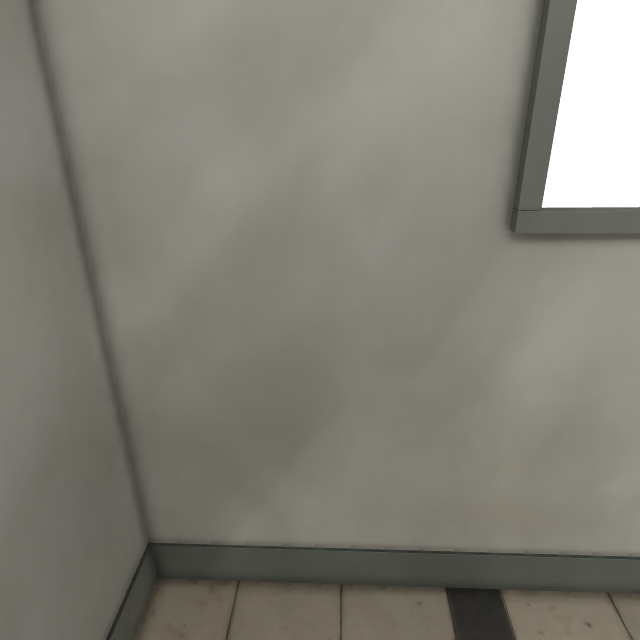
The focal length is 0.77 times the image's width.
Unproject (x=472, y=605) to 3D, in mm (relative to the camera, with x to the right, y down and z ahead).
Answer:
(377, 706, 1233)

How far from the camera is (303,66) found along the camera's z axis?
804mm

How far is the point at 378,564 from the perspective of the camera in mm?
1254

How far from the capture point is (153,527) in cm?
124.9

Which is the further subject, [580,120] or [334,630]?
[334,630]

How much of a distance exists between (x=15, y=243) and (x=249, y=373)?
487 mm

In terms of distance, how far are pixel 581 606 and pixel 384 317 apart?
91.1 cm

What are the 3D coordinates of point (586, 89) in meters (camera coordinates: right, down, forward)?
(0.424, -0.367, 0.794)

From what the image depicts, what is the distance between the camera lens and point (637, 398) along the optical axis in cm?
103.2

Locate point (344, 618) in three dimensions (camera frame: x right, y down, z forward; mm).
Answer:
(59, 722, 1207)

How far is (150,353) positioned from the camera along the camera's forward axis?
1.040 meters

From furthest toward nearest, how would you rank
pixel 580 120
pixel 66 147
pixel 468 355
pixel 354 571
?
pixel 354 571 → pixel 468 355 → pixel 66 147 → pixel 580 120

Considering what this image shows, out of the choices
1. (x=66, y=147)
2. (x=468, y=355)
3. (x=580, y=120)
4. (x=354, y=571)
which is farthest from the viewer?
(x=354, y=571)

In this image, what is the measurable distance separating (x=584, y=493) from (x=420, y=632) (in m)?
0.501

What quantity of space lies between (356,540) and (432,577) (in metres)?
0.223

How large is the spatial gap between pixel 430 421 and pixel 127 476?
700 mm

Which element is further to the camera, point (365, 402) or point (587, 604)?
point (587, 604)

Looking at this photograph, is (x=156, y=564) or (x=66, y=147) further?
(x=156, y=564)

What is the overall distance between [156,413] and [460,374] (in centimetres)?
66.2

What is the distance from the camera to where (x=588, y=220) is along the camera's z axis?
0.854m

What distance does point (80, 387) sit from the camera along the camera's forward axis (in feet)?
3.081

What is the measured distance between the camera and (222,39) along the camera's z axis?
0.794 metres

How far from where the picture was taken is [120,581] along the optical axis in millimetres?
1116
